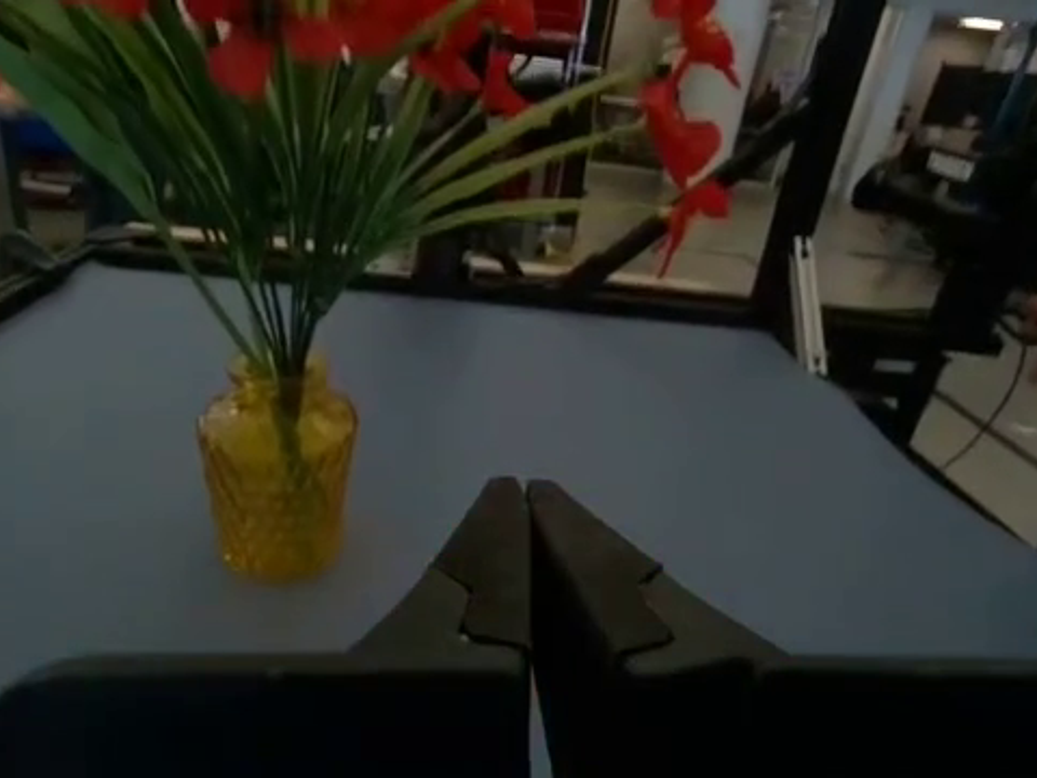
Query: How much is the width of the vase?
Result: ~6.6 cm.
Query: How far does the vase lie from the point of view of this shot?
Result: ~31.3 cm.
